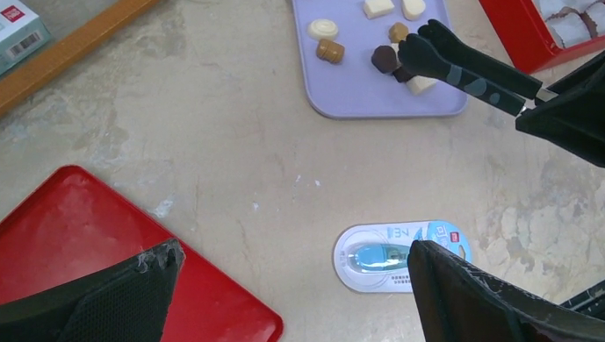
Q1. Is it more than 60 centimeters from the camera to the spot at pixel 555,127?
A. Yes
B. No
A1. B

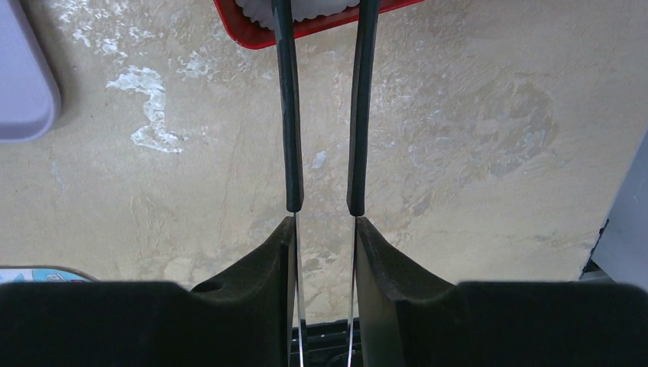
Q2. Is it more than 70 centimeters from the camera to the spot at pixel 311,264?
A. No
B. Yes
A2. A

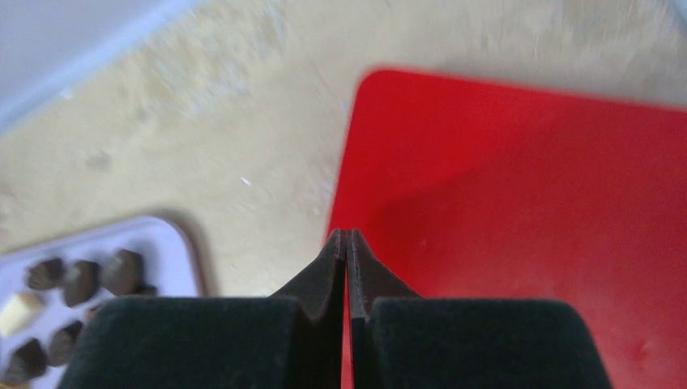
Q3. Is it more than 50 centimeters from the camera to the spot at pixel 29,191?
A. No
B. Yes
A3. A

